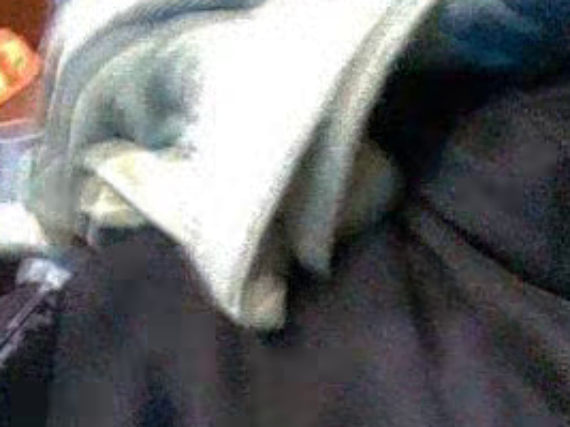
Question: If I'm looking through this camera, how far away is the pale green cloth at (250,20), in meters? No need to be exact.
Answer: It's about 0.14 meters away.

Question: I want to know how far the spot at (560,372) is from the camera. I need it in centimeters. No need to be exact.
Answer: Its depth is about 11 centimeters.

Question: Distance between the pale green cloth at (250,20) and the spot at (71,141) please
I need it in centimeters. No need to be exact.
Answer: My estimate is 5 centimeters.

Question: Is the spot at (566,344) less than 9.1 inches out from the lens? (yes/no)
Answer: yes

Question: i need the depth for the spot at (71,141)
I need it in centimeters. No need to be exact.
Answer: Approximately 17 centimeters.

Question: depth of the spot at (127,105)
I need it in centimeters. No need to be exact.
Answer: Looks like 16 centimeters.

